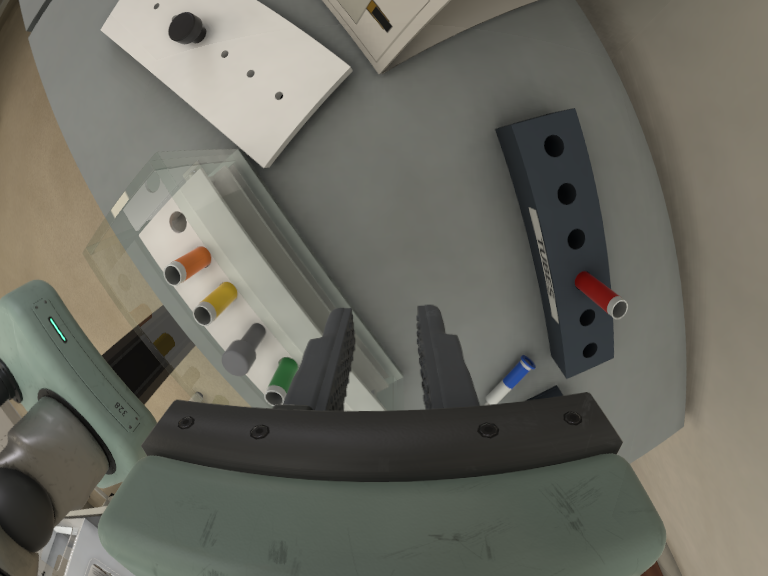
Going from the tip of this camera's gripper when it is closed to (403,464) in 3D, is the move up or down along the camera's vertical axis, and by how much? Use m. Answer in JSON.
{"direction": "down", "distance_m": 0.016}

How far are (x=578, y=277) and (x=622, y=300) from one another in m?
0.059

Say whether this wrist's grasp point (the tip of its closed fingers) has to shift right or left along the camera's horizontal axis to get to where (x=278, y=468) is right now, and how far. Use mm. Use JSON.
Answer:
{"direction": "left", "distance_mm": 22}

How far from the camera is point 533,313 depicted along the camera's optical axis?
326mm

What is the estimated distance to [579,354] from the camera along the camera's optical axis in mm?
292

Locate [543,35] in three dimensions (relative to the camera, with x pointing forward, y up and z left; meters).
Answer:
(0.222, 0.230, -0.145)

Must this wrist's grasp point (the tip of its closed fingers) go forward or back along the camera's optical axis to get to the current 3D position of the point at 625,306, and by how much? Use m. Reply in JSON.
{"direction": "forward", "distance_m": 0.046}

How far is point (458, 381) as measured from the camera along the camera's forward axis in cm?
10.2

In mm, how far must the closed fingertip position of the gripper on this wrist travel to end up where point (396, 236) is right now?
152

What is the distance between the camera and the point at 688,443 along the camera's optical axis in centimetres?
43.3

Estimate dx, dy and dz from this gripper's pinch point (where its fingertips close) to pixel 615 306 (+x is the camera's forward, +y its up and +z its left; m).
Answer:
(0.058, 0.003, -0.181)

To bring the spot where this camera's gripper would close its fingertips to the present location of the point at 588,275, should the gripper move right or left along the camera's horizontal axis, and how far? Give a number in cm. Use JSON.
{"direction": "right", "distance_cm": 17.4}

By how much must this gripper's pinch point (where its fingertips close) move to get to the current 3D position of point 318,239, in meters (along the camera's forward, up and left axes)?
(0.141, 0.062, 0.061)

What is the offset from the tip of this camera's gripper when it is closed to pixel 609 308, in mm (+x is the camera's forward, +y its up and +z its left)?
(49, 3, -166)

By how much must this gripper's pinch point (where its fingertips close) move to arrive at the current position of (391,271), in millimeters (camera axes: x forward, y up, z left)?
(151, 33, -6)

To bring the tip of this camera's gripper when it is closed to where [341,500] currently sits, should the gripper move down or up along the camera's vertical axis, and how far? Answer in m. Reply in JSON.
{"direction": "down", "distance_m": 0.019}

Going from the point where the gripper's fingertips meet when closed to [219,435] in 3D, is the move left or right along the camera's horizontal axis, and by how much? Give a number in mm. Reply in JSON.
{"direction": "left", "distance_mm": 38}

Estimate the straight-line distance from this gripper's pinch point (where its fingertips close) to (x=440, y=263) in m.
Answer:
0.160
